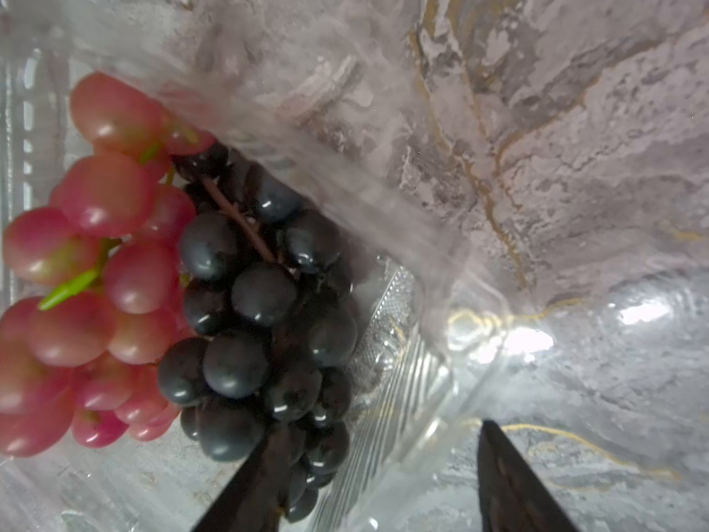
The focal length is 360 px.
Query: How far do you have to raise or lower the gripper, in its own frame, to point straight at the container at (7,40), in centimeters?
Result: 8.8 cm up
Query: If the gripper moves 7 cm in the direction it points, is it still short of the container at (7,40), or not?
Result: yes
Query: To center the gripper on the container at (7,40), go left or right?
Result: left
